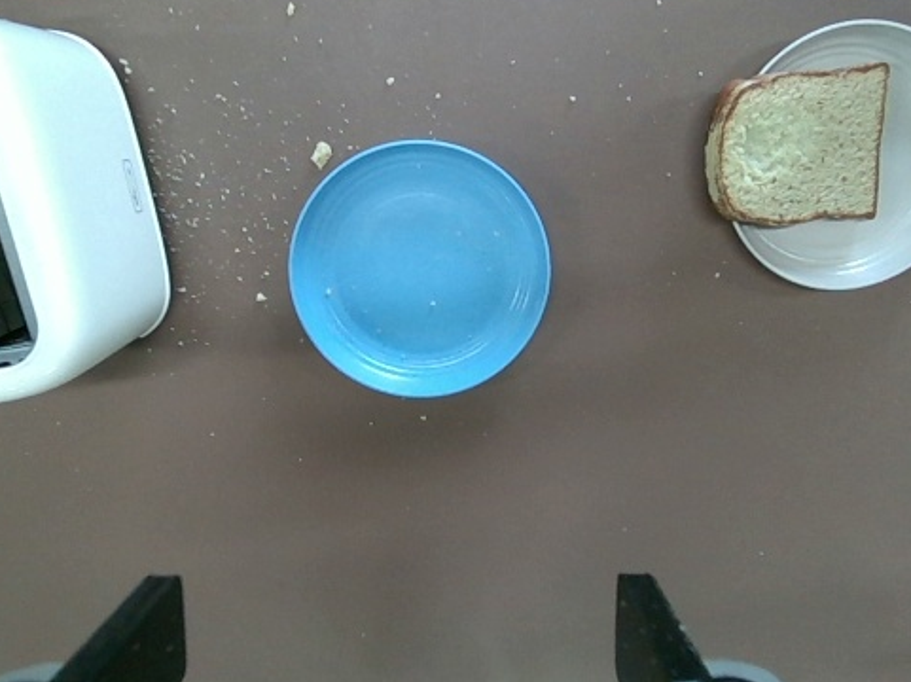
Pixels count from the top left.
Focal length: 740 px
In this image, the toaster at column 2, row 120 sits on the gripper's left.
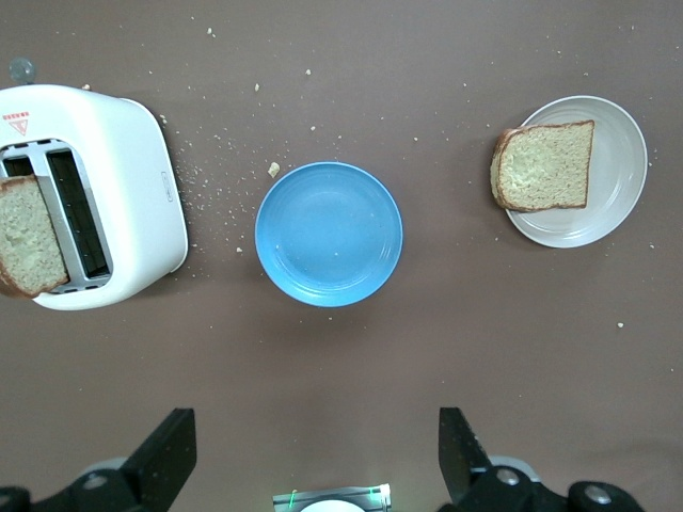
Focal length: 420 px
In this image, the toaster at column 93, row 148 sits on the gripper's left.
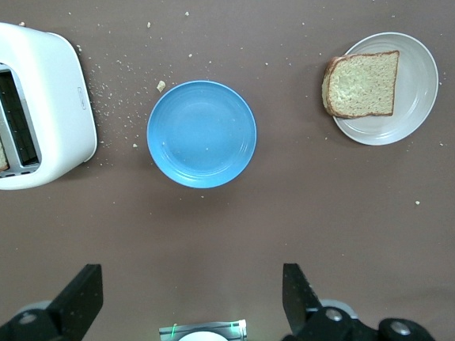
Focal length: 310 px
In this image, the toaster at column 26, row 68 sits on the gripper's left.
